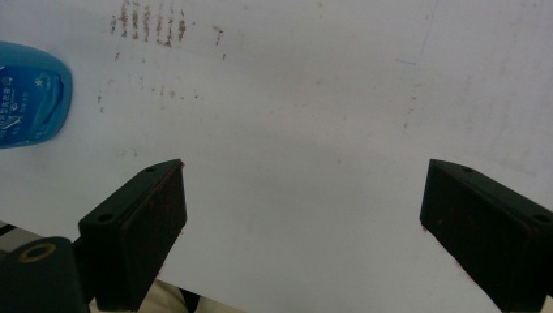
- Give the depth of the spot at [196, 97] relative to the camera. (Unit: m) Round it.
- 0.26 m
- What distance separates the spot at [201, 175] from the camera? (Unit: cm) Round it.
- 27 cm
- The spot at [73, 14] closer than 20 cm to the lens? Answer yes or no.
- no
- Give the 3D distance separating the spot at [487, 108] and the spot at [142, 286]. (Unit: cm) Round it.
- 25 cm
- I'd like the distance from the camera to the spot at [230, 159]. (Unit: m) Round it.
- 0.27 m
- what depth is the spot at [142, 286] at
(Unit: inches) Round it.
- 3 in
